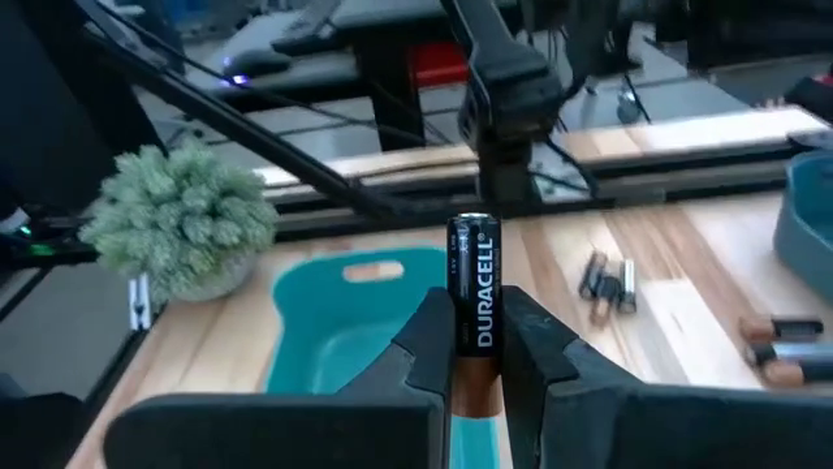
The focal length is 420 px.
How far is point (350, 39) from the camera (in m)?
0.711
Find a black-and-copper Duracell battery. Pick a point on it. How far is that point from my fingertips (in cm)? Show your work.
Where the fingertips would meet: pixel (462, 308), depth: about 10.9 cm
Black-and-copper Duracell battery: pixel (473, 280), depth: about 9.5 cm
Forward = object depth - fingertip depth = 9.5 - 10.9 = -1.4 cm
Right of the fingertips: about 0.1 cm
Down from the fingertips: about -0.9 cm
Straight-line distance = sqrt(forward^2 + right^2 + down^2) = sqrt((-1.4)^2 + 0.1^2 + (-0.9)^2) = 1.7 cm
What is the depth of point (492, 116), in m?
0.375
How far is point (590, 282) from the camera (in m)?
0.370
